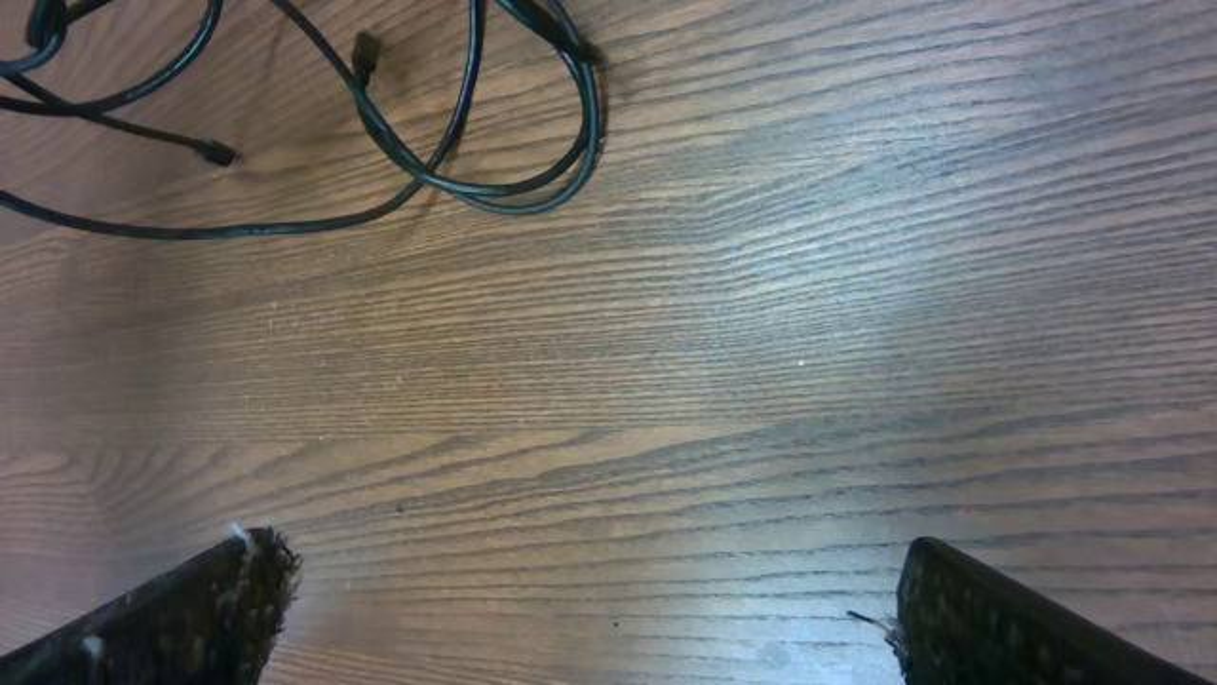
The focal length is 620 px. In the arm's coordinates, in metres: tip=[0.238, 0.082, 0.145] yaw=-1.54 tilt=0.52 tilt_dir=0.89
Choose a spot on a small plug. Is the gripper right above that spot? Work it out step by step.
Small plug: pixel (366, 56)
Where the gripper would land: (766, 395)
Offset right in the image ≈ -0.199 m
Offset up in the image ≈ 0.154 m
Image right, in the arm's axes = (cos(yaw), sin(yaw)) = (cos(-1.54), sin(-1.54)) = (0.031, -1.000)
Image up, in the arm's axes = (-sin(yaw), cos(yaw)) = (1.000, 0.031)
Move = offset right * image right + offset up * image up = -0.199 * (0.031, -1.000) + 0.154 * (1.000, 0.031) = (0.148, 0.204) m
Goal = tip + move = (0.238, 0.082) + (0.148, 0.204) = (0.386, 0.286) m
Length of the move = sqrt(0.148^2 + 0.204^2) = 0.252 m
Lined up (within 0.02 m)? 0.252 >= 0.02, so no
